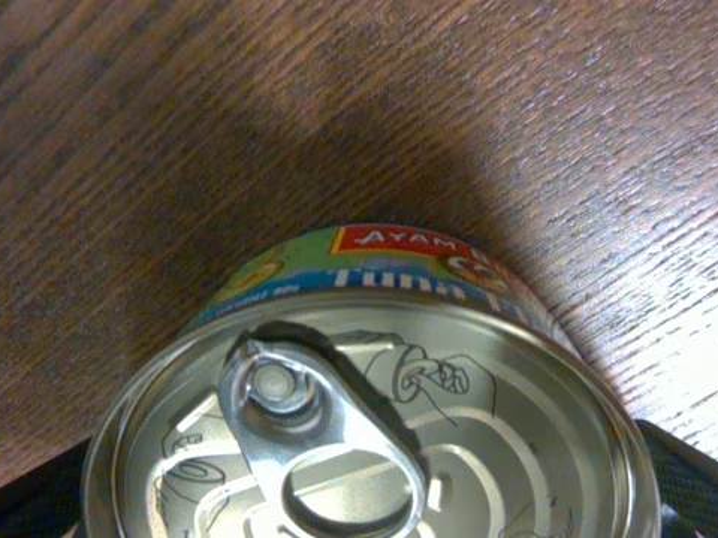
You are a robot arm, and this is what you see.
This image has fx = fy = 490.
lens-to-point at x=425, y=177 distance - 8 cm
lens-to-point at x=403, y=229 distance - 8 cm
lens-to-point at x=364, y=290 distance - 6 cm
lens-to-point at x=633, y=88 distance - 7 cm
